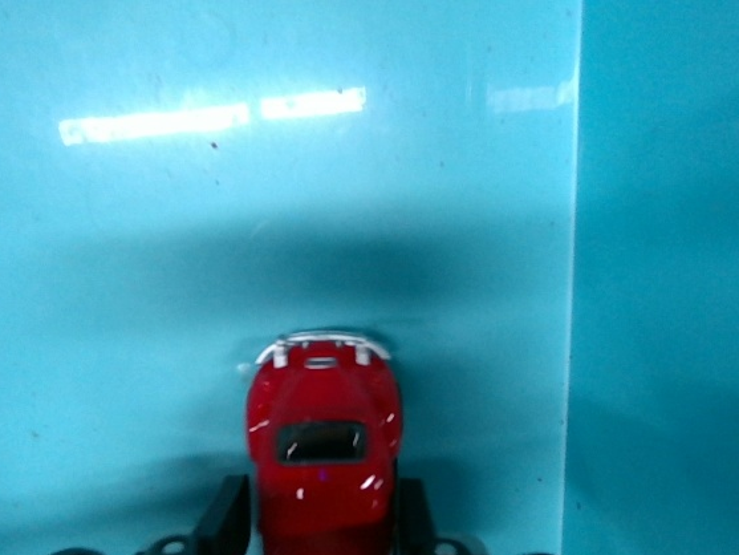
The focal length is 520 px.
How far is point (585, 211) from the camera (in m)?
0.157
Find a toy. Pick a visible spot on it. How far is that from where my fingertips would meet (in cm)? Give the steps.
Where the fingertips would meet: pixel (326, 507), depth ≈ 16.4 cm
Toy: pixel (323, 398), depth ≈ 14.4 cm
Ahead = object depth − fingertip depth = 14.4 − 16.4 = -2.0 cm
Right of the fingertips ≈ 0.0 cm
Down from the fingertips ≈ -3.8 cm
Total distance = √(ahead² + right² + down²) = √((-2.0)² + 0.0² + (-3.8)²) = 4.3 cm
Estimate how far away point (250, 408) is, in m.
0.149
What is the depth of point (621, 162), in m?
0.139
